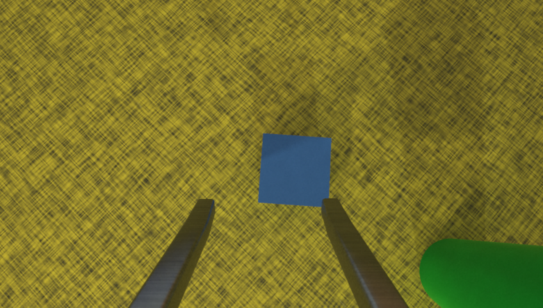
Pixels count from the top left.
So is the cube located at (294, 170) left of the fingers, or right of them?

right

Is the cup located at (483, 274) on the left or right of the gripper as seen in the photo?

right

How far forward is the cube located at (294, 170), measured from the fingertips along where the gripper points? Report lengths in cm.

approx. 4.3 cm

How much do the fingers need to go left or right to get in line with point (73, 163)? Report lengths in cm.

left: 15.2 cm

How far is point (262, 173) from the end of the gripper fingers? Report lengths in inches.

approx. 1.7 in

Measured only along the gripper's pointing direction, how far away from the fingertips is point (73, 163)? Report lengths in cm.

approx. 8.6 cm

